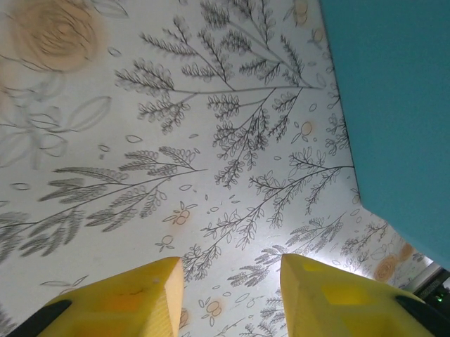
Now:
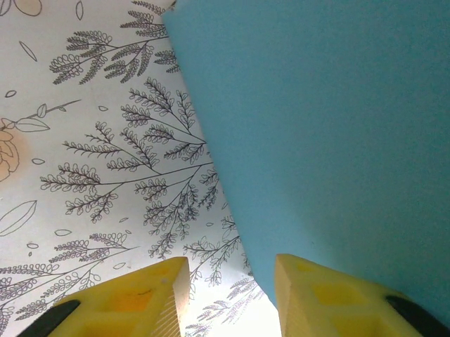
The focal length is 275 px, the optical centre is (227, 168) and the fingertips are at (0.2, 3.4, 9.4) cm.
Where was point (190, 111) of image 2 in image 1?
[270, 20]
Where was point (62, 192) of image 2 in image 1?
[135, 93]
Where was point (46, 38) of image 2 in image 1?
out of view
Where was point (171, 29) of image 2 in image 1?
out of view
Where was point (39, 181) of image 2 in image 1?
[113, 75]
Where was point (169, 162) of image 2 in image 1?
[243, 78]
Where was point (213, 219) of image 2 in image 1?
[281, 153]
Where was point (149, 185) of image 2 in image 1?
[222, 101]
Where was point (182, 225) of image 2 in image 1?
[250, 154]
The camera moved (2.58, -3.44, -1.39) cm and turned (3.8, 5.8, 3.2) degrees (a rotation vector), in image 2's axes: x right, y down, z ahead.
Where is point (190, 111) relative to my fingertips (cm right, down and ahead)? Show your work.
Same point in image 1: (270, 20)
Lens distortion: small
Corrected for the turn = (270, 20) rotated by (-3.8, -5.8, -3.2) degrees = (233, 43)
Disparity in y = 43 − 111 = -68 px
Pixels from centre = 43 − 168 = -125 px
Depth = (focal length × move down − pixels from centre × move ahead) ÷ disparity = (275 × (-3.44) − (-125) × (-1.39)) ÷ (-68) = (-946 − 173.75) ÷ (-68) = -1119.75 ÷ (-68) = 16.5 cm
Right of the camera = (x − centre x) × depth ÷ focal length = (190 − 227) × 16.5 ÷ 275 = -2.2 cm
Down from the camera = (y − centre y) × depth ÷ focal length = (111 − 168) × 16.5 ÷ 275 = -3.4 cm
From the fingertips = (right, down, depth) − fingertips = (-2.2, -3.4, 16.5) − (0.2, 3.4, 9.4) = (-2.4, -6.8, 7.1) cm
If I closed now, would that point be between the fingertips? no
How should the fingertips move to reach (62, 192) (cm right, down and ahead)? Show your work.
Same point in image 1: (135, 93)
Lens distortion: small
Corrected for the turn = (135, 93) rotated by (-3.8, -5.8, -3.2) degrees = (101, 116)
Disparity in y = 116 − 192 = -76 px
Pixels from centre = 116 − 168 = -52 px
Depth = (focal length × move down − pixels from centre × move ahead) ÷ disparity = (275 × (-3.44) − (-52) × (-1.39)) ÷ (-76) = (-946 − 72.28) ÷ (-76) = -1018.28 ÷ (-76) = 13.4 cm
Right of the camera = (x − centre x) × depth ÷ focal length = (62 − 227) × 13.4 ÷ 275 = -8.0 cm
Down from the camera = (y − centre y) × depth ÷ focal length = (192 − 168) × 13.4 ÷ 275 = 1.2 cm
From the fingertips = (right, down, depth) − fingertips = (-8.0, 1.2, 13.4) − (0.2, 3.4, 9.4) = (-8.2, -2.2, 4.0) cm
If I closed now, would that point be between the fingertips? no
